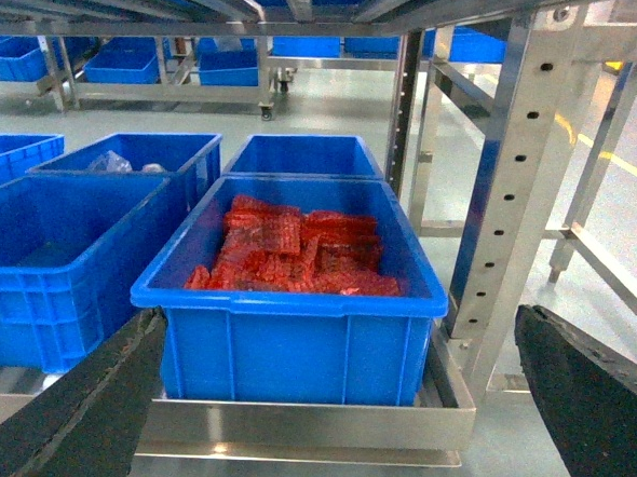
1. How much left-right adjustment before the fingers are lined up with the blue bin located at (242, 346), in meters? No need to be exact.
0.08 m left
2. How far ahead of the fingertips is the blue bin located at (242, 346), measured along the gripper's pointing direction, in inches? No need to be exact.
about 11 in
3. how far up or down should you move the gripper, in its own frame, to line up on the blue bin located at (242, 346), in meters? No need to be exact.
0.30 m down
